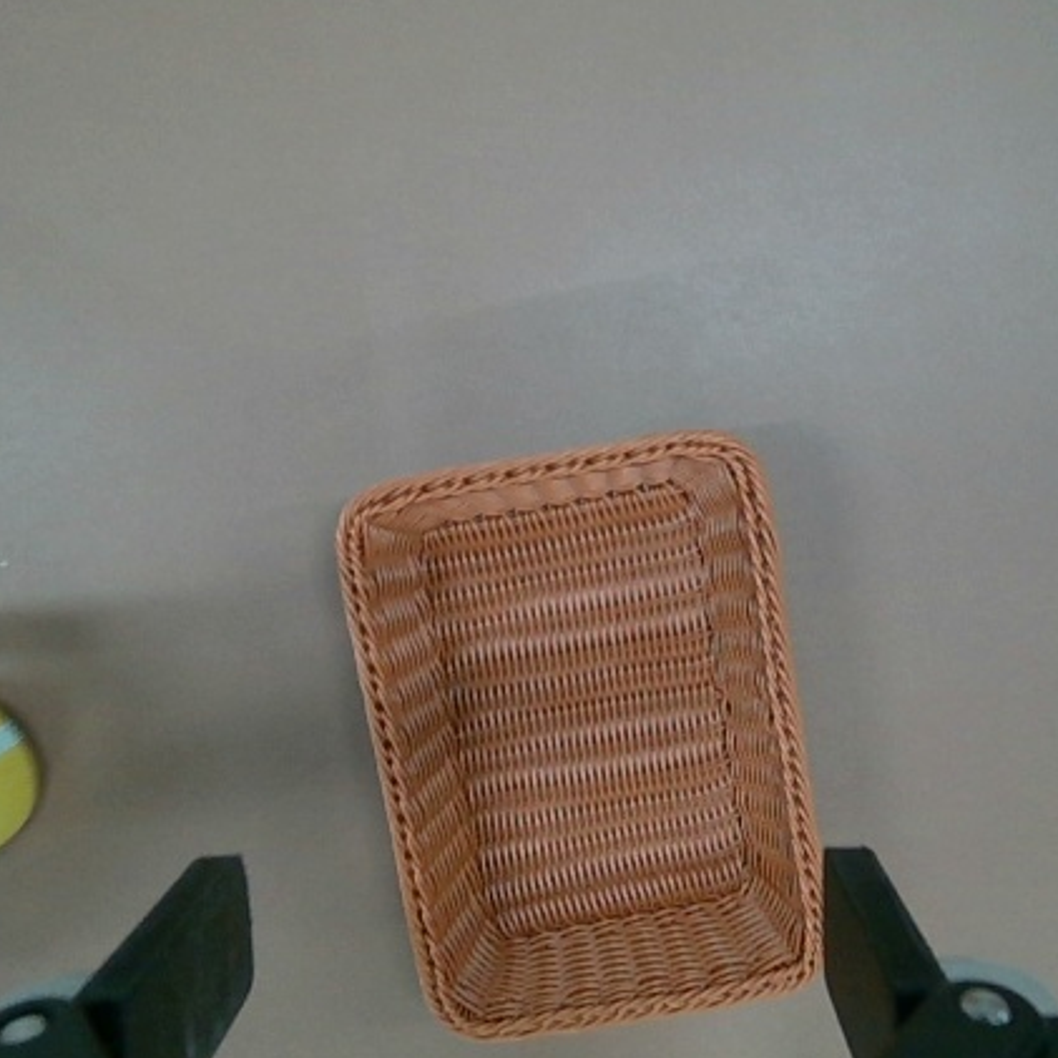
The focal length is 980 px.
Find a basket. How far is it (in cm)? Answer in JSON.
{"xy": [571, 616], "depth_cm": 60.2}
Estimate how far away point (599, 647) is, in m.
0.604
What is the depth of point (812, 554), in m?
0.599
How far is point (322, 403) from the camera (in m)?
0.591
